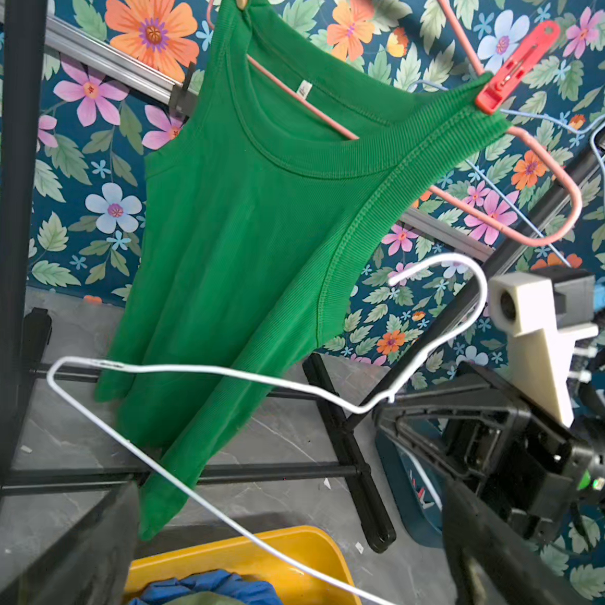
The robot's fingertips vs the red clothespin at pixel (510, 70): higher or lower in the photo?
The robot's fingertips are lower in the photo.
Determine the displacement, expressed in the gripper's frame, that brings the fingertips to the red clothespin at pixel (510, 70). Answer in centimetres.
Move 12.3 centimetres right, 11.0 centimetres up and 17.2 centimetres forward.
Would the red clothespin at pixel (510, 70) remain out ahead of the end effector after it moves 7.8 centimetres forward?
yep
